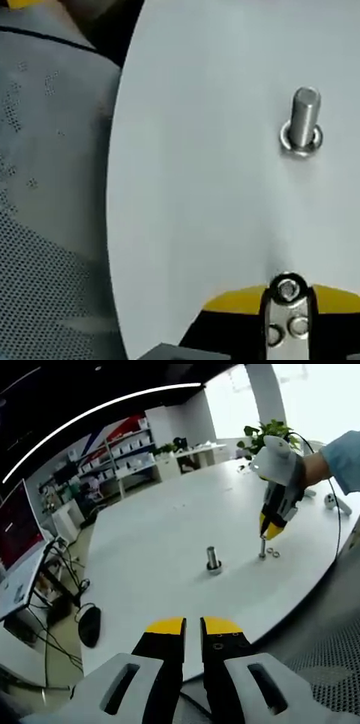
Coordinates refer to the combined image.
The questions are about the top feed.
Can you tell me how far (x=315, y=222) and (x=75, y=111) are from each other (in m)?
0.280

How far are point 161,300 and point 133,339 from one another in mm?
48

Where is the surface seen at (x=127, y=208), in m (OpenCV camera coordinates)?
(-0.050, 0.025, 0.238)

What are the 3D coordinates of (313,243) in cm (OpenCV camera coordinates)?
(9.7, 4.9, 17.1)

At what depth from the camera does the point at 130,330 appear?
0.194 metres

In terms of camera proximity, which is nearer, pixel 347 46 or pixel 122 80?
pixel 347 46

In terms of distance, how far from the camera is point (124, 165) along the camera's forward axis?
259 millimetres

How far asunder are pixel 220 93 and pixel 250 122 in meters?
0.052

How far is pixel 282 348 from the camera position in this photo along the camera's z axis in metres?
0.150

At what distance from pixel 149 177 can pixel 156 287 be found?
9.8 cm

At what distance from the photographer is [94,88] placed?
30.6cm

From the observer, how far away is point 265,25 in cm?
29.0

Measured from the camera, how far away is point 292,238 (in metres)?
0.178

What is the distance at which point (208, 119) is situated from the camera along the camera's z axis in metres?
0.248

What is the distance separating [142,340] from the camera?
188mm

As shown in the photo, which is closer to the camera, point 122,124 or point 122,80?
point 122,124

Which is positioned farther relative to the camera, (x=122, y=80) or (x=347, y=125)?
(x=122, y=80)

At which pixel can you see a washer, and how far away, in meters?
[288, 288], 0.116 meters
